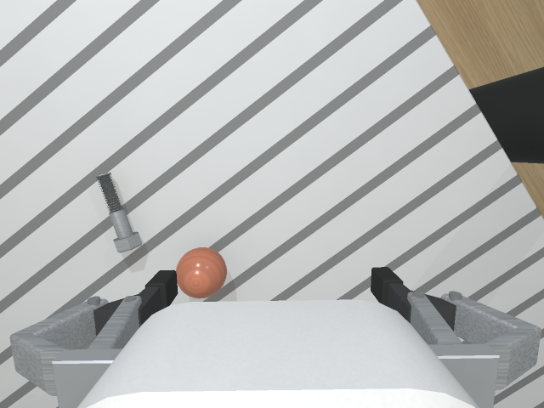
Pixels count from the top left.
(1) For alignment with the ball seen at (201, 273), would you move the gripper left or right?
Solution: left
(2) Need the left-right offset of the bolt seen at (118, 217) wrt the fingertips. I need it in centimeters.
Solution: 12.1 cm left
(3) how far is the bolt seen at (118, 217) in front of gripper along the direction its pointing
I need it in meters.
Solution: approximately 0.078 m
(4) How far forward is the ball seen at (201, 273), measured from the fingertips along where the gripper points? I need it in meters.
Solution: approximately 0.057 m
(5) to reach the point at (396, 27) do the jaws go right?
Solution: yep
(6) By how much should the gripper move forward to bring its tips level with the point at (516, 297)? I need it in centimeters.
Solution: approximately 10.3 cm
